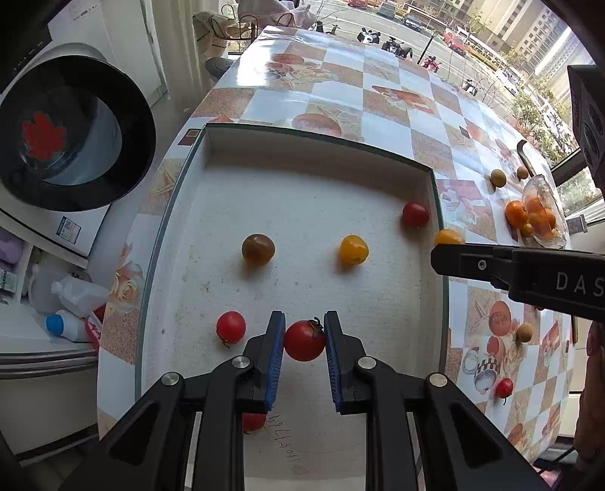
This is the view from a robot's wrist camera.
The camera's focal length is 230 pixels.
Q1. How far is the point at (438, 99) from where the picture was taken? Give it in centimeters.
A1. ~29.0 cm

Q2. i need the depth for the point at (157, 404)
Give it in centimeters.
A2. ~5.2 cm

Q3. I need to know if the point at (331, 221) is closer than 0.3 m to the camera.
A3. Yes

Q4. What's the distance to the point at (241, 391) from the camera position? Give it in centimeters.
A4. ~6.7 cm

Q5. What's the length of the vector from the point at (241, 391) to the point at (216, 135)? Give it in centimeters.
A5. ~19.1 cm

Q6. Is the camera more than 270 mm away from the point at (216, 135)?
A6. No

